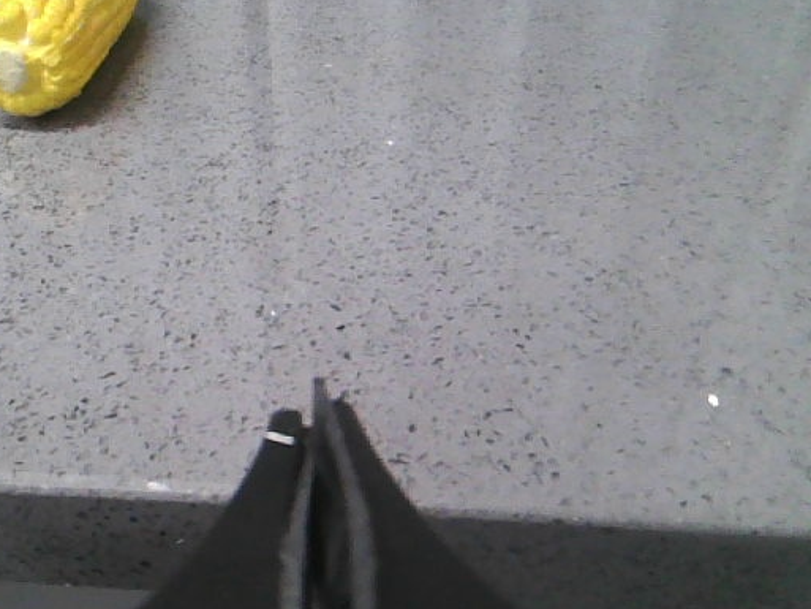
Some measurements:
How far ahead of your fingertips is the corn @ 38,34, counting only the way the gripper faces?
The axial distance from the jaws to the corn @ 38,34 is 20.3 centimetres.
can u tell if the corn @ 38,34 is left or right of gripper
To center on the corn @ 38,34, the arm must translate left.
